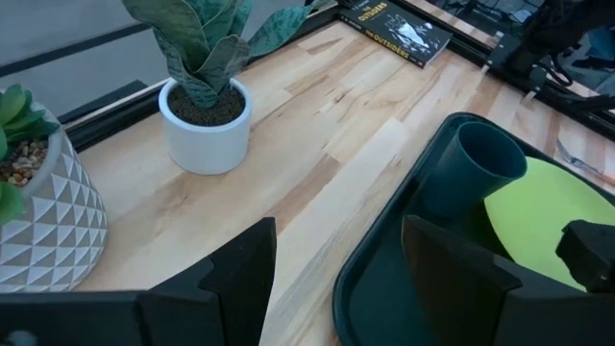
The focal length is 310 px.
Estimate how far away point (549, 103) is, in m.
0.653
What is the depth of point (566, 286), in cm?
6.1
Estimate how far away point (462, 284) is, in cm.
7.1
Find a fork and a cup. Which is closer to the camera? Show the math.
Fork: at (573, 160), depth ~ 55.3 cm
Cup: at (473, 164), depth ~ 31.6 cm
Compare the depths: 31.6 < 55.3
Closer to the camera: cup
